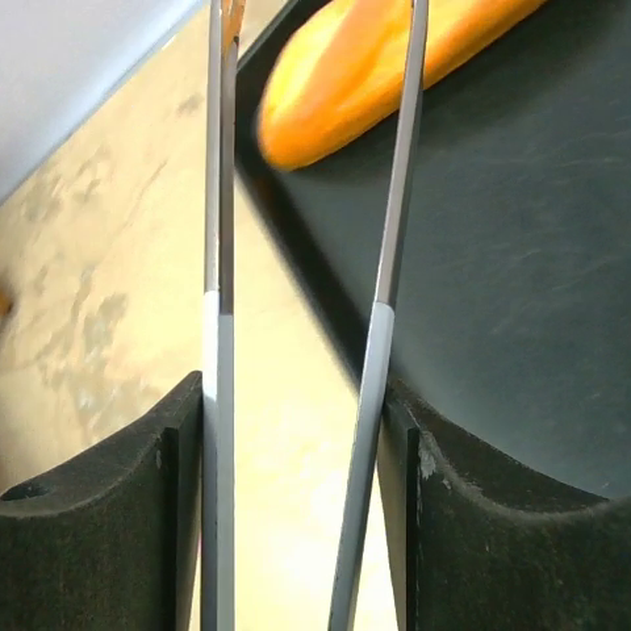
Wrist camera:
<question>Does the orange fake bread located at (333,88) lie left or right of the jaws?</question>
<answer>right</answer>
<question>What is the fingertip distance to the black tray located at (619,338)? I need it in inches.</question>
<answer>6.2</answer>
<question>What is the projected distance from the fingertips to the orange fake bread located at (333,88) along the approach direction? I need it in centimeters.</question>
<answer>18.4</answer>
